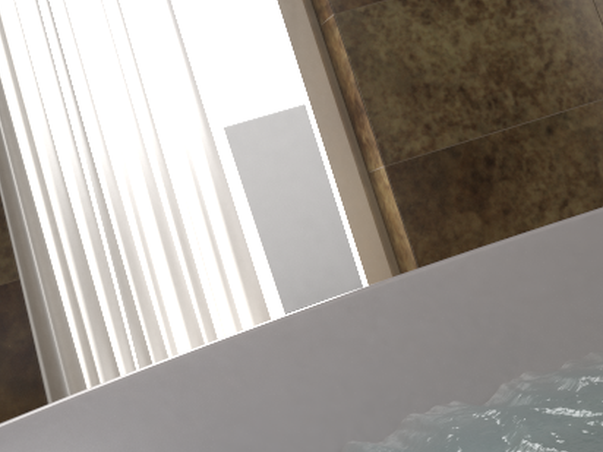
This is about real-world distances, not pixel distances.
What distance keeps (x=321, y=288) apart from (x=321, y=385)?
4162mm

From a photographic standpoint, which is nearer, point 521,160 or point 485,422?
point 485,422

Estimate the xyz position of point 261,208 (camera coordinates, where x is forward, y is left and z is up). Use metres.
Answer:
(5.45, 0.17, 0.08)

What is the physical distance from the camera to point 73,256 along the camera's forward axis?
2.63 metres

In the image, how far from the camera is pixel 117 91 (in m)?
2.69

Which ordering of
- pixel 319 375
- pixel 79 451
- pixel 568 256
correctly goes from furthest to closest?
pixel 568 256 → pixel 319 375 → pixel 79 451

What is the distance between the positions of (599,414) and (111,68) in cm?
179

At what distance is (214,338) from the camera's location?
2.70 metres

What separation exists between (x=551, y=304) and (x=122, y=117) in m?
1.46

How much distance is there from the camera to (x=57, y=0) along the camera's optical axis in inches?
105

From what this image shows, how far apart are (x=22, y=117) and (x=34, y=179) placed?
13 cm

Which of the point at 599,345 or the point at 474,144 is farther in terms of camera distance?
the point at 474,144

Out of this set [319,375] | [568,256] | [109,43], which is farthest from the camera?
[109,43]

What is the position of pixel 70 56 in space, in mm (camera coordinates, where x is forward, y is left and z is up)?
(2671, 489, 352)

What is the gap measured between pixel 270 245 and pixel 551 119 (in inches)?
102

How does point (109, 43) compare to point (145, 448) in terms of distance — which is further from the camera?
point (109, 43)

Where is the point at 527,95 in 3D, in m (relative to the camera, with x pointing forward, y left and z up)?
(2.97, -0.52, 0.30)

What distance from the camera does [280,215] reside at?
547cm

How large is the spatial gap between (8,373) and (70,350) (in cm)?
14

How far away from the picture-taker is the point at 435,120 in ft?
9.56

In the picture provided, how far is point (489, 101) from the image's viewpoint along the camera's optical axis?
2949mm

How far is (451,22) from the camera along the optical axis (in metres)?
2.94

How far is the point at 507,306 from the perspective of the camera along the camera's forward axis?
1.43 m
